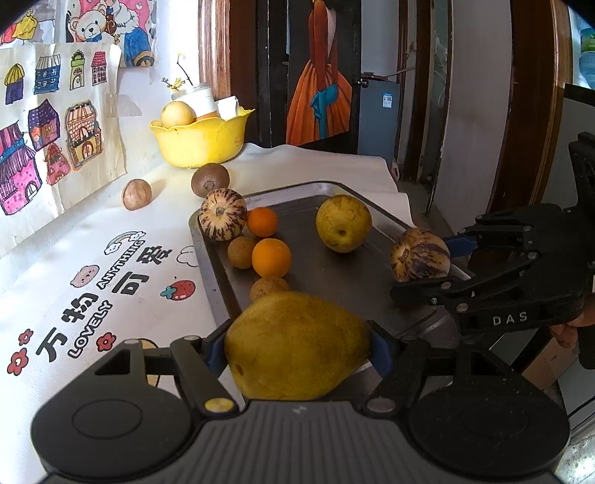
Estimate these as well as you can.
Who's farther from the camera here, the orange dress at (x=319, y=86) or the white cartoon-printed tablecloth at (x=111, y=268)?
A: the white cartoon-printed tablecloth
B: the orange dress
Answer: B: the orange dress
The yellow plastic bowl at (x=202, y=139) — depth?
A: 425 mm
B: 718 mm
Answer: A: 425 mm
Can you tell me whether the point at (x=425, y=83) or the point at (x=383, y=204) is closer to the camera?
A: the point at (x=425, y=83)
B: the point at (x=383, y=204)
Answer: B: the point at (x=383, y=204)
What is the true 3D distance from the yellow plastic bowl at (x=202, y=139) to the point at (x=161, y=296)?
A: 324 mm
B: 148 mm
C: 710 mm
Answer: A: 324 mm
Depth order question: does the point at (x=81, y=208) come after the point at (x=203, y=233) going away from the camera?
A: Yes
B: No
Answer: A: Yes
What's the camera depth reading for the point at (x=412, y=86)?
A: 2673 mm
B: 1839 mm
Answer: B: 1839 mm
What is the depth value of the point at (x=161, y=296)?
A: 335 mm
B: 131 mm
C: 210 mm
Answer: C: 210 mm
